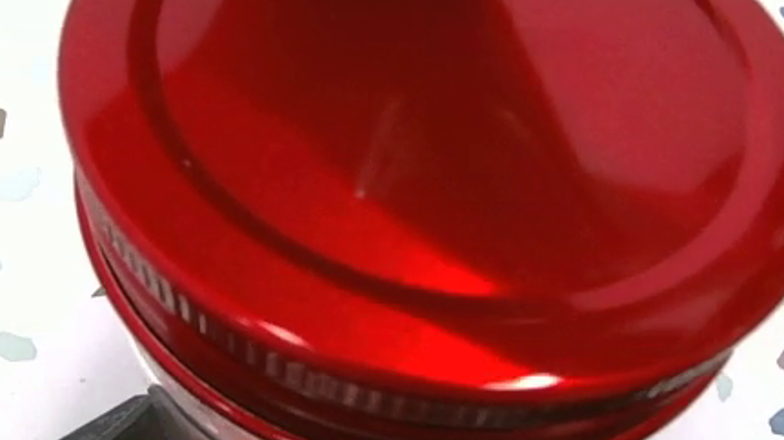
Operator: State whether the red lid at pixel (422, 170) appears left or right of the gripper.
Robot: right
